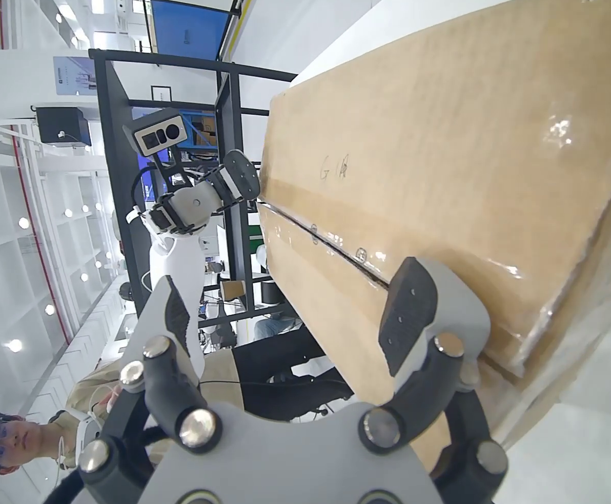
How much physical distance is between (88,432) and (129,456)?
993 millimetres

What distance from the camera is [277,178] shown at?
0.901ft

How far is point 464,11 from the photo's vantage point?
0.218 m

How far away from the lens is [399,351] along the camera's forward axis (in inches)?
3.32

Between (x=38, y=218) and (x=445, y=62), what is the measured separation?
5.533 meters

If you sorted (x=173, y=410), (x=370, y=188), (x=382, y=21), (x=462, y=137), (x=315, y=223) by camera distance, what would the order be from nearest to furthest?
(x=173, y=410)
(x=462, y=137)
(x=370, y=188)
(x=315, y=223)
(x=382, y=21)

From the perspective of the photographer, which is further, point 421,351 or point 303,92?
point 303,92

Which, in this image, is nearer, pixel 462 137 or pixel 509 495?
pixel 462 137

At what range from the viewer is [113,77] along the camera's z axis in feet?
1.957

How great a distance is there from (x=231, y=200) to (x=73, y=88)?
3.579 meters

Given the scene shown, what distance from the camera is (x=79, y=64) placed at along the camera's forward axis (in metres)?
2.336

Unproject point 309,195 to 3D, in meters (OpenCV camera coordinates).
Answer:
(0.003, -0.045, 0.210)

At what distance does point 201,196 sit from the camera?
302mm

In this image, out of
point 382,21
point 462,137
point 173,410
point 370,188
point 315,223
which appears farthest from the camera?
point 382,21

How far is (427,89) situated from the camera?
0.328 ft

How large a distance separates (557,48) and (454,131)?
3.7cm

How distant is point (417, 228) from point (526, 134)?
0.053 m

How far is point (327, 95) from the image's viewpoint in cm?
16.9

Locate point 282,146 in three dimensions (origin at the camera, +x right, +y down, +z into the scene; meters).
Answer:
(-0.025, -0.109, 0.255)

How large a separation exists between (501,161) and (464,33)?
0.166ft

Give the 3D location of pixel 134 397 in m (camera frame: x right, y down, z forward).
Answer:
(-0.050, 0.043, 0.071)

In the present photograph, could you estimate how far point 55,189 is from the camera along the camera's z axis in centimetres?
390.6

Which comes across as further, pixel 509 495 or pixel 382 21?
pixel 382 21
